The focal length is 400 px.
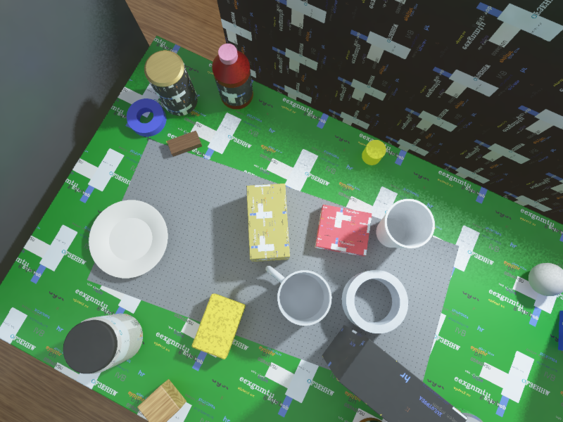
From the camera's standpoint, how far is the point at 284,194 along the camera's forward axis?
679 millimetres

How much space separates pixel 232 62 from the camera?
654mm

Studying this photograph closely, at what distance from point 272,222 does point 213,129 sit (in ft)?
0.766

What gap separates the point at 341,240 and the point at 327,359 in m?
0.199

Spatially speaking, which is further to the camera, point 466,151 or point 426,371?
point 466,151

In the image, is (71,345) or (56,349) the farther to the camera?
(56,349)

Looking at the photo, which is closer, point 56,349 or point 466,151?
point 56,349

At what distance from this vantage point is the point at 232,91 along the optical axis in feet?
2.327

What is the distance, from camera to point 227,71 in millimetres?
667

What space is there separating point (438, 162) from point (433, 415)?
0.901 meters

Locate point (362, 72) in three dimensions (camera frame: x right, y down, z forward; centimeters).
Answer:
(20.2, -34.3, 99.7)

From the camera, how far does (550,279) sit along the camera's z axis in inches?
26.24

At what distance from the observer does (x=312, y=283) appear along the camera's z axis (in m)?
0.712

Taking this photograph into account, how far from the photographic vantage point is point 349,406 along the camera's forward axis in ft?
2.224

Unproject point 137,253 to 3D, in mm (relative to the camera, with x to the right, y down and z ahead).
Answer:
(-258, 76, 721)

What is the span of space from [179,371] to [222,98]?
49.7cm

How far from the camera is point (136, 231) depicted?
2.390 ft
